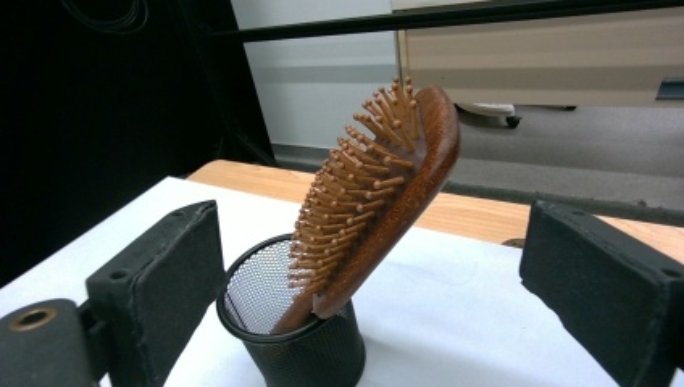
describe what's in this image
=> A wooden hairbrush stands in a black mesh cup on a white-covered table, with dark gripper jaws on either side.
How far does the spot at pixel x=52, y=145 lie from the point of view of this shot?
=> Roughly 114.3 cm.
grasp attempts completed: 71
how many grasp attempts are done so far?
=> 71 grasp attempts have been completed.
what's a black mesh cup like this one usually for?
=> It's normally used to hold pens and other small desk items.
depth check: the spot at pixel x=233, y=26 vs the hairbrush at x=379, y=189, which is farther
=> The spot at pixel x=233, y=26.
